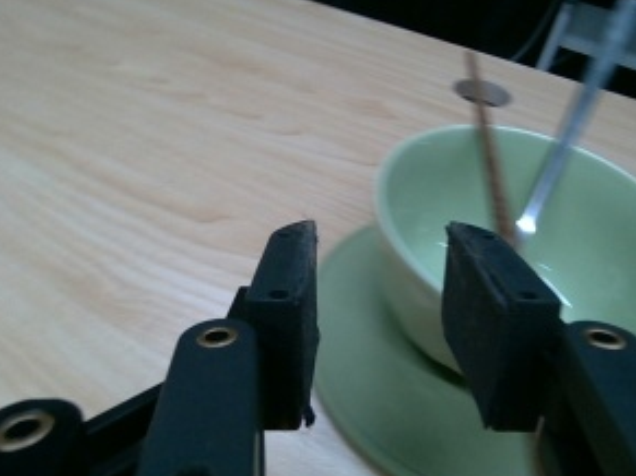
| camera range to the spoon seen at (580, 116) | 0.21 meters |
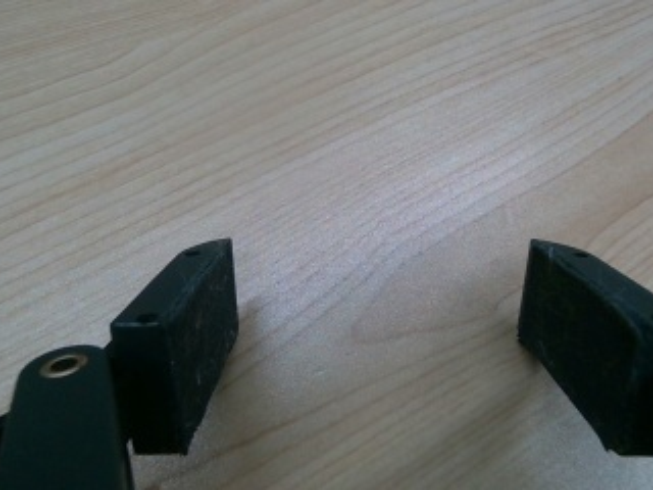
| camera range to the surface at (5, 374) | 0.10 meters |
